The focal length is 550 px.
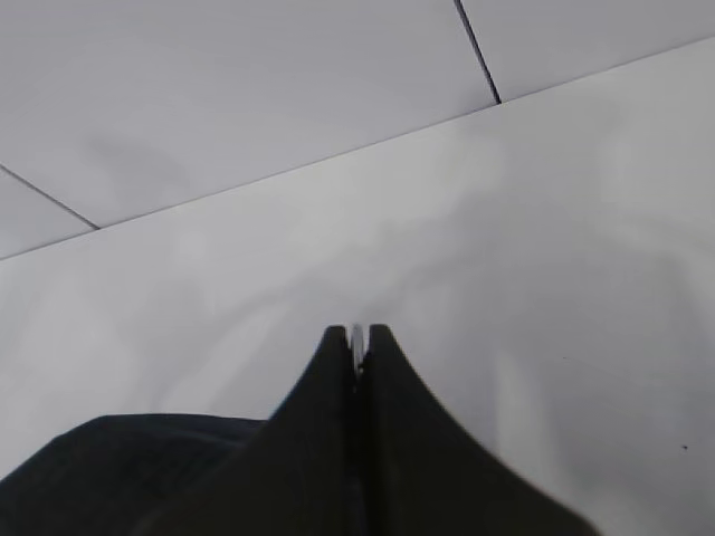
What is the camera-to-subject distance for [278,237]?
1.509ft

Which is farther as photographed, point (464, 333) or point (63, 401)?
point (63, 401)

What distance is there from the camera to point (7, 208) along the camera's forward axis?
1.880ft

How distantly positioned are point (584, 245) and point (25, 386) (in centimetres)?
51.8

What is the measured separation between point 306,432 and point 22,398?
557mm

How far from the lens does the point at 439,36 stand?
363mm

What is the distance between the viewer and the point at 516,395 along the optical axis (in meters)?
0.296

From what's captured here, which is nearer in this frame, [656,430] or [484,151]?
[656,430]

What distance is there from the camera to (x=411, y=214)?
39.9 cm

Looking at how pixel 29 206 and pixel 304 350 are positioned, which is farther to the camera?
pixel 29 206

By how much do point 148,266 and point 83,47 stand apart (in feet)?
0.711

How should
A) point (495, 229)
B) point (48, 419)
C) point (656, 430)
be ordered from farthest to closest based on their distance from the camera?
point (48, 419)
point (495, 229)
point (656, 430)

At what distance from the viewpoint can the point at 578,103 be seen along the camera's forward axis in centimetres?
37.4

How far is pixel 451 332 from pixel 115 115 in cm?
31.7

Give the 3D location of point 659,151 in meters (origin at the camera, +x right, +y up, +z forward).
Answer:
(0.177, 0.057, 0.327)

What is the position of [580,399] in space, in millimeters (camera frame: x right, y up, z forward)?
(111, -77, 280)

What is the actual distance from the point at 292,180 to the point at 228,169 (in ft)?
0.201

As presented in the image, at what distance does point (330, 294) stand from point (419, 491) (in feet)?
1.106

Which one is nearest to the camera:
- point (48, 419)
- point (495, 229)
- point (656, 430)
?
point (656, 430)

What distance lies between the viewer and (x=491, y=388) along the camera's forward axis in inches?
12.03

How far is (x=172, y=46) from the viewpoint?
1.244 feet

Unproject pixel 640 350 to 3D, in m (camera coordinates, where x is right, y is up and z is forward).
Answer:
(0.141, -0.051, 0.277)

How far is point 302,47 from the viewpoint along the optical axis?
0.375 meters
